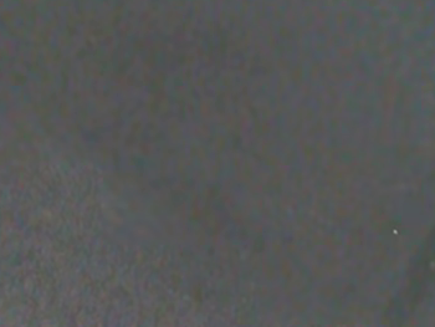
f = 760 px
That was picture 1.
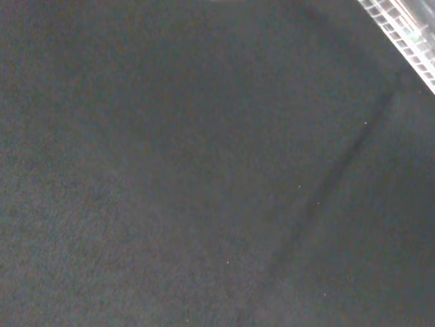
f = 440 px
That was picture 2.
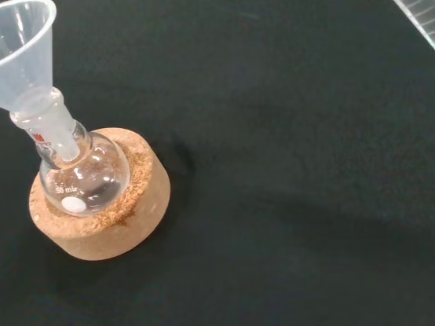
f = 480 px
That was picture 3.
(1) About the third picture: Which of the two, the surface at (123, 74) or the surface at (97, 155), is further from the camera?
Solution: surface at (123, 74)
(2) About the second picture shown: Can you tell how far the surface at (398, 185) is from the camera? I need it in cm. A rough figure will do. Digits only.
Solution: 30
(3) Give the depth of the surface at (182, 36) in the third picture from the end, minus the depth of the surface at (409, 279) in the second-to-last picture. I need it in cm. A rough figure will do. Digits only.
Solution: -6
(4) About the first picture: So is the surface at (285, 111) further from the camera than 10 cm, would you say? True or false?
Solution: true
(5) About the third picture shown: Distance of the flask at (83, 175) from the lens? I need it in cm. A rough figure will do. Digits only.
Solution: 27
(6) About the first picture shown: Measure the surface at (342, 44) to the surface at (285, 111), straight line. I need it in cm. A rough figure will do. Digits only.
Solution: 3
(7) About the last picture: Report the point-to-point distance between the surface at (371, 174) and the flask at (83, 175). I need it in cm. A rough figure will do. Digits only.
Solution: 16
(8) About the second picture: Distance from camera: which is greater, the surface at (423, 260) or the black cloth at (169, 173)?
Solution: surface at (423, 260)
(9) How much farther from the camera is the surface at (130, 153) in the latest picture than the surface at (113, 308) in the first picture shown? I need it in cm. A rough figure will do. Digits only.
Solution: 5
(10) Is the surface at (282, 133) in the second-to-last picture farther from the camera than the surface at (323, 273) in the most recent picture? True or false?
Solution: true
